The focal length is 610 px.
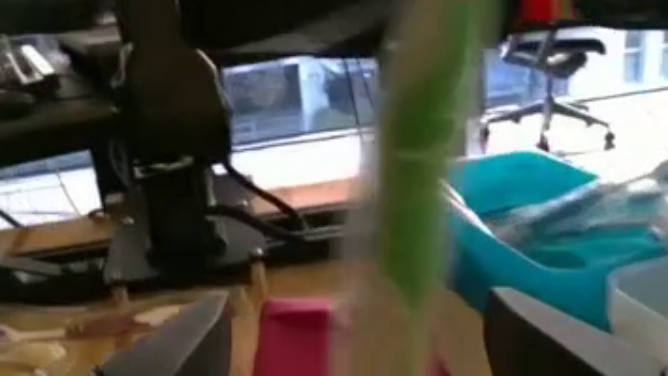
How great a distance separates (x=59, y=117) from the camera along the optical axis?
0.785 m

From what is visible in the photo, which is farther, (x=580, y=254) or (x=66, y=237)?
(x=66, y=237)

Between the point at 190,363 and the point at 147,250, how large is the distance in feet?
1.414

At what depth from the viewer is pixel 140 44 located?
1.374 ft

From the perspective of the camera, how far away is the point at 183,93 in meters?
0.434

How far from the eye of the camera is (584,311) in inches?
13.33

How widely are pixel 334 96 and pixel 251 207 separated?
3046mm

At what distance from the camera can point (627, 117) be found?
3470mm

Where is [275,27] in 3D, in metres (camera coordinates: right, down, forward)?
(-0.011, -0.030, 0.115)

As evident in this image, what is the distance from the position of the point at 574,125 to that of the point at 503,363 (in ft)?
11.779

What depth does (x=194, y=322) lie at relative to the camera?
87 mm

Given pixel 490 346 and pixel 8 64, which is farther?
pixel 8 64

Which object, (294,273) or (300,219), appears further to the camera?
(300,219)

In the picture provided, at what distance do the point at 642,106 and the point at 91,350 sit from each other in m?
3.861

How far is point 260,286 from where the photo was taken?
45.9cm

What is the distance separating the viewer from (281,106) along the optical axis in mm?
3484

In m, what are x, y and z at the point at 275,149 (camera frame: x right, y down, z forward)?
(-0.325, -0.211, 3.381)

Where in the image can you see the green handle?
(422, 190)
